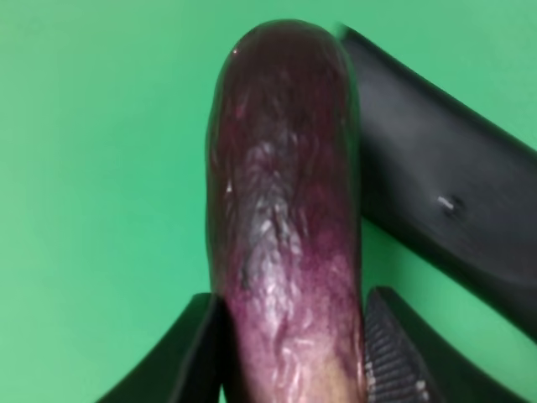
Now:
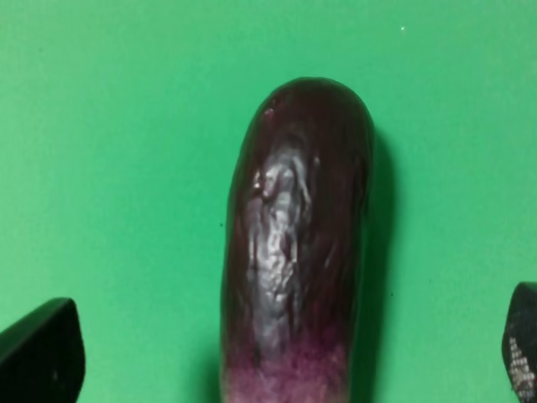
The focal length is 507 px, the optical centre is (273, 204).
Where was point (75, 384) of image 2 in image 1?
on the gripper
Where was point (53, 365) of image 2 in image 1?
on the gripper
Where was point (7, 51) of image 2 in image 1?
out of view
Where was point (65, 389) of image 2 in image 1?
on the gripper
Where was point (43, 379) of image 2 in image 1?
on the gripper
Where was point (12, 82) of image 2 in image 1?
out of view
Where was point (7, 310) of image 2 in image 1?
out of view
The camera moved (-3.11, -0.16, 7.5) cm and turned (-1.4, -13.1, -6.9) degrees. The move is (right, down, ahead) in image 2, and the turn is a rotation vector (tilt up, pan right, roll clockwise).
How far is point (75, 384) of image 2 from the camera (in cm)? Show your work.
In image 1: it moves with the camera, so can't triangulate
Depth ≈ 8.3 cm
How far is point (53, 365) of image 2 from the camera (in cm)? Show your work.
In image 1: it moves with the camera, so can't triangulate
Depth ≈ 8.8 cm
